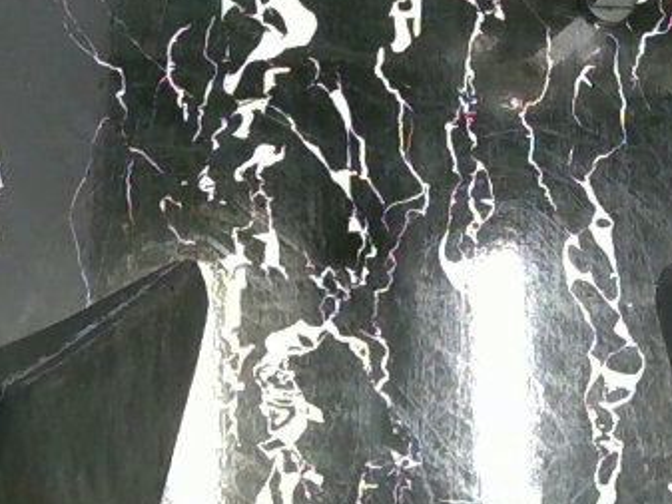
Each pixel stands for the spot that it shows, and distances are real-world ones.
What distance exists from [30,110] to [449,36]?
17.8 centimetres

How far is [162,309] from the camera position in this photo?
0.132 metres

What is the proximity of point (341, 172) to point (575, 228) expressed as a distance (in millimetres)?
105

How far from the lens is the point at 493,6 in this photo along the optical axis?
33.2 cm

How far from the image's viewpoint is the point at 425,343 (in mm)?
335

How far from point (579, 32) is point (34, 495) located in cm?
30.4

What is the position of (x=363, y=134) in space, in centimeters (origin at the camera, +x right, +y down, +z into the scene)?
(1.2, -5.1, 33.4)

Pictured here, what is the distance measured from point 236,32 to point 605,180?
6.82 inches

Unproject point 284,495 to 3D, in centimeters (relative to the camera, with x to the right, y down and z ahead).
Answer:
(-2.0, 10.0, 33.7)

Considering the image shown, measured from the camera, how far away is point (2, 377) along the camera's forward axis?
0.096 metres

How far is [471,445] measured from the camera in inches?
13.22

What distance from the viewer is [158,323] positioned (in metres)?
0.130

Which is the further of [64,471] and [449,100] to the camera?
[449,100]

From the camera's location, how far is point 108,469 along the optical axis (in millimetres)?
113

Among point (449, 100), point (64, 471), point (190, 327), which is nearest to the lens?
point (64, 471)

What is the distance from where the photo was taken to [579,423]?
335 millimetres

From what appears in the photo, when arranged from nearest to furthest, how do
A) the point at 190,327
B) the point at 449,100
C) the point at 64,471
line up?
the point at 64,471 → the point at 190,327 → the point at 449,100

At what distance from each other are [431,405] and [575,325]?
0.071m

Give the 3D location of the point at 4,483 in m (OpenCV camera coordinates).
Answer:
(-0.034, 0.024, 0.088)

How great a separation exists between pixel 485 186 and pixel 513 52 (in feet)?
0.200

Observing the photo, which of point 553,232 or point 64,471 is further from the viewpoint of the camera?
point 553,232

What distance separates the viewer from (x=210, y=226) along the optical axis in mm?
335

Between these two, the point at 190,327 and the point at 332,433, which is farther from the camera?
the point at 332,433
